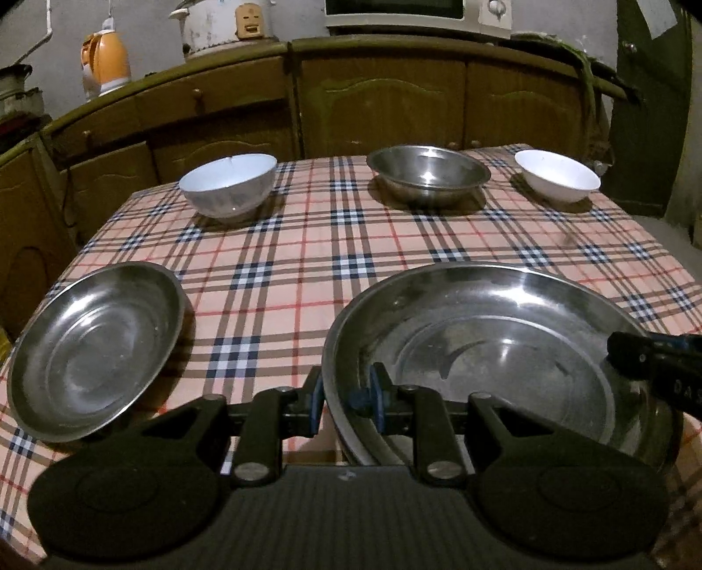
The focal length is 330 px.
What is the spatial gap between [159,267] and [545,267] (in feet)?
1.291

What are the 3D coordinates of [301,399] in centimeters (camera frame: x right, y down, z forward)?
(-1.6, 3.4, 10.7)

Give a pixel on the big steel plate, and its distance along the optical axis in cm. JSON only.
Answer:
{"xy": [504, 350], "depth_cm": 20.4}

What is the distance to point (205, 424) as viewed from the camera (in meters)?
0.077

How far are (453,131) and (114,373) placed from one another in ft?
2.500

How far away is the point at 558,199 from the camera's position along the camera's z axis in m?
0.401

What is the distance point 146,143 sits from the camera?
24.63 inches

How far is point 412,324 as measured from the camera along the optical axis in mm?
213

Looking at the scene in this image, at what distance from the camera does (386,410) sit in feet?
0.333

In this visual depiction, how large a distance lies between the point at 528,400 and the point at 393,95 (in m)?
0.663

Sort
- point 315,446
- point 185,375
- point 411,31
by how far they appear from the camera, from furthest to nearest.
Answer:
point 411,31
point 185,375
point 315,446

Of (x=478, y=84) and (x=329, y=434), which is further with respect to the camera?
(x=478, y=84)

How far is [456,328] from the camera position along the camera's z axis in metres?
0.215

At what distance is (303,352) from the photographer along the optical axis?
0.785 ft

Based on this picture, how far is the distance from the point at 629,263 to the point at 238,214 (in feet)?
1.622

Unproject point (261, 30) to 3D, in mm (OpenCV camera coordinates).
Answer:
(-236, -714, 628)

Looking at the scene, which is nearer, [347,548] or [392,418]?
[347,548]

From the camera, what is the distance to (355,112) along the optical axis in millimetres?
630
